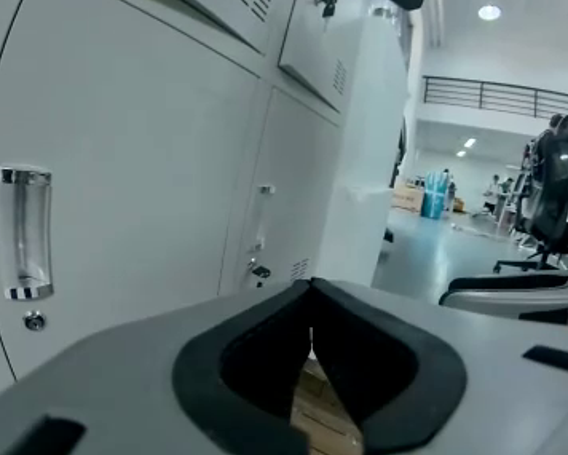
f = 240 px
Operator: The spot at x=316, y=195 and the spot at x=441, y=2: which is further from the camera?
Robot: the spot at x=441, y=2
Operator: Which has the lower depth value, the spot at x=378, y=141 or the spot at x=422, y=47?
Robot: the spot at x=378, y=141
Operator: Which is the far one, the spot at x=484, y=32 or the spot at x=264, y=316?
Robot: the spot at x=484, y=32
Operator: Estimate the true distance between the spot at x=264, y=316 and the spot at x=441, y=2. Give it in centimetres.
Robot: 593.2 cm
